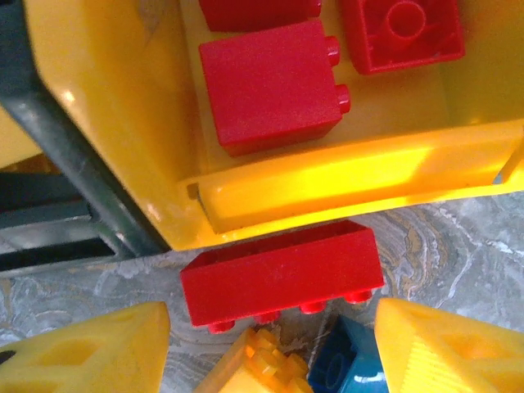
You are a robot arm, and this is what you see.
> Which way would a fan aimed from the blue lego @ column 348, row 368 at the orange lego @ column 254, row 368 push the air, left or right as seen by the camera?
left
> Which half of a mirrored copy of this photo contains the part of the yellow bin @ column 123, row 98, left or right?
right
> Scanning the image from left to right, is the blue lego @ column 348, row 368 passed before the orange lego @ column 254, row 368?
no
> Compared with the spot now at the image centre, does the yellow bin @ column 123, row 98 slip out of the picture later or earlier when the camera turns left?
later
